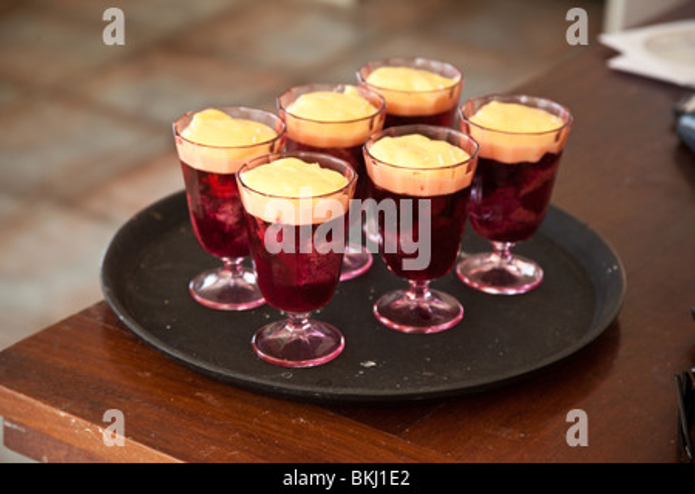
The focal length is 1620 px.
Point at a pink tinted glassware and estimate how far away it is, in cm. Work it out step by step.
Pixel: (297, 266)
Edge pixels: (297, 152), (297, 366)
Span in pixels = 366 - 152 = 214 px
Physical span ~ 13.5 cm
Distance = focal length * physical span / span in pixels = 1620 * 13.5 / 214 = 102.2 cm
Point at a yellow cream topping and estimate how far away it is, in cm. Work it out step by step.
Pixel: (295, 192)
Edge pixels: (241, 189), (351, 195)
Span in pixels = sqrt((351 - 241)**2 + (195 - 189)**2) = 110 px
Physical span ~ 6.7 cm
Distance = focal length * physical span / span in pixels = 1620 * 6.7 / 110 = 98.7 cm
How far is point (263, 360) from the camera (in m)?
1.027
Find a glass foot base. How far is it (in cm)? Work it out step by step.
Pixel: (298, 343)
Edge pixels: (252, 345), (343, 343)
Span in pixels = sqrt((343 - 252)**2 + (345 - 343)**2) = 91 px
Physical span ~ 5.9 cm
Distance = focal length * physical span / span in pixels = 1620 * 5.9 / 91 = 105.0 cm
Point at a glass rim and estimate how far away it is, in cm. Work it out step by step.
Pixel: (301, 156)
Edge pixels: (237, 170), (355, 173)
Span in pixels = sqrt((355 - 237)**2 + (173 - 170)**2) = 118 px
Physical span ~ 7.6 cm
Distance = focal length * physical span / span in pixels = 1620 * 7.6 / 118 = 104.3 cm
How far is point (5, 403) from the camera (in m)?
1.009
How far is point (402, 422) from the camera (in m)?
0.980
